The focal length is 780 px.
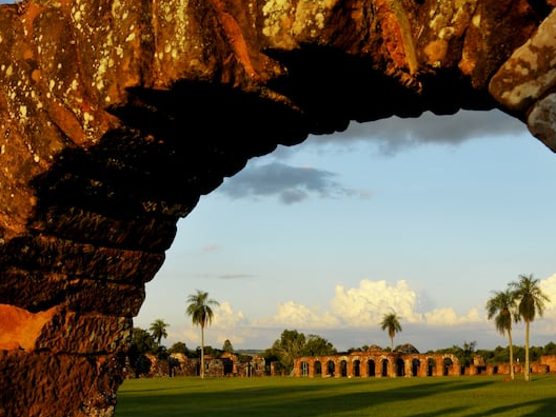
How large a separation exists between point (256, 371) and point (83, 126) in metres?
74.4

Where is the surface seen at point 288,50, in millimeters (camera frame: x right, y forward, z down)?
(38, 2960, -602)

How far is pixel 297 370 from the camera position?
2948 inches

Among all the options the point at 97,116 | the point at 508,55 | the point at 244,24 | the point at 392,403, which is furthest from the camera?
the point at 392,403

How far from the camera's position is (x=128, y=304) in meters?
4.98

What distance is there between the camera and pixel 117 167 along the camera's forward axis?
402cm

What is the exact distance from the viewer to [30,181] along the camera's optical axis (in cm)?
402

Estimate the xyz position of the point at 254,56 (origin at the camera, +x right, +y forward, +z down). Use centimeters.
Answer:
(-10, 316, -62)

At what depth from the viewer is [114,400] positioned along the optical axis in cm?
497

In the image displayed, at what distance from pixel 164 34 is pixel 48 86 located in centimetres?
86

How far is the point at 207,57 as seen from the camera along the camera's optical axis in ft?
10.6

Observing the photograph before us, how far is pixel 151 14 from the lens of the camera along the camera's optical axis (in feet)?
11.4

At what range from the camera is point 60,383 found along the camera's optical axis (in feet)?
15.2

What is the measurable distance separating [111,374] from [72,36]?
2188 mm

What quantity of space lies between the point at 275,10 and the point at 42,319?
8.30 ft

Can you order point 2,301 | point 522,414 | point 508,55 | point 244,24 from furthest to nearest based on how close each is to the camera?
1. point 522,414
2. point 2,301
3. point 244,24
4. point 508,55

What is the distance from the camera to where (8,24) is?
419 centimetres

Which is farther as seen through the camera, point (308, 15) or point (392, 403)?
point (392, 403)

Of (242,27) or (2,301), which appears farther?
(2,301)

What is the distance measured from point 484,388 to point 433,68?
151ft

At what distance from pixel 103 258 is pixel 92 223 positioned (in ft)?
1.02

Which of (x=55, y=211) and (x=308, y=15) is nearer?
(x=308, y=15)

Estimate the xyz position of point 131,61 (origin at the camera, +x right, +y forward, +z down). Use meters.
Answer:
(-0.65, 3.43, -0.65)
